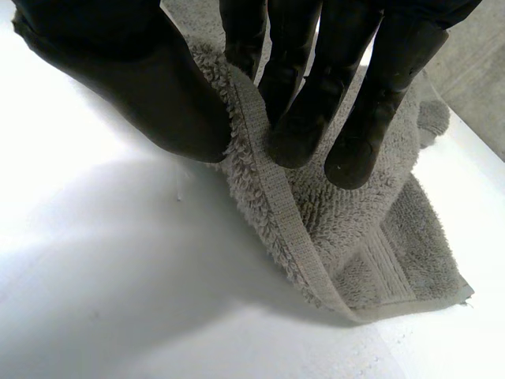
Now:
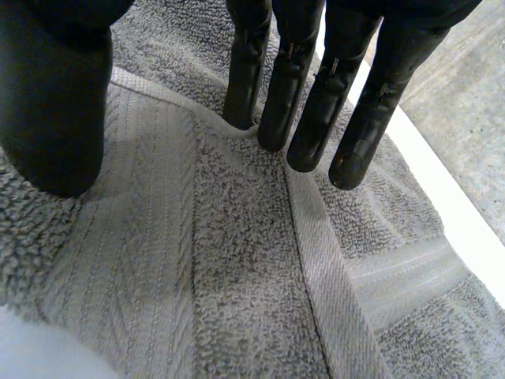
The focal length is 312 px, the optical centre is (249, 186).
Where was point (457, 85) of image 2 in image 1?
[492, 76]
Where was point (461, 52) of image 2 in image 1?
[493, 47]
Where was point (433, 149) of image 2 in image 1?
[475, 132]
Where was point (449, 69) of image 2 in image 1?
[483, 62]
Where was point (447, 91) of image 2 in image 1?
[483, 81]
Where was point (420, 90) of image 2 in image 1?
[458, 82]
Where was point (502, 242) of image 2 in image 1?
out of view
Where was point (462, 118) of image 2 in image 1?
[500, 103]
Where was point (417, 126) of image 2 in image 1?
[458, 114]
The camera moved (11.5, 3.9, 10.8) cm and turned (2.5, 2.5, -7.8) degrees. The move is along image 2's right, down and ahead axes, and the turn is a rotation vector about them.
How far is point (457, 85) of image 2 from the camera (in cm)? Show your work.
In image 1: (492, 76)
Lens distortion: small
Without the rotation = (492, 76) rotated by (-2.5, -2.5, 7.8) degrees = (479, 126)
Disparity in y = 126 − 85 = 41 px
Pixels from centre = 126 − 186 = -60 px
Depth = (focal length × move down − pixels from centre × move ahead) / disparity = (312 × 3.9 − (-60) × 10.8) / 41 = (1216.8 − (-648)) / 41 = 1864.8 / 41 = 45.5 cm
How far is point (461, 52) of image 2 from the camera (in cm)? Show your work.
In image 1: (493, 47)
Lens distortion: small
Without the rotation = (493, 47) rotated by (-2.5, -2.5, 7.8) degrees = (483, 99)
Disparity in y = 99 − 52 = 47 px
Pixels from centre = 99 − 186 = -87 px
Depth = (focal length × move down − pixels from centre × move ahead) / disparity = (312 × 3.9 − (-87) × 10.8) / 47 = (1216.8 − (-939.6)) / 47 = 2156.4 / 47 = 45.9 cm
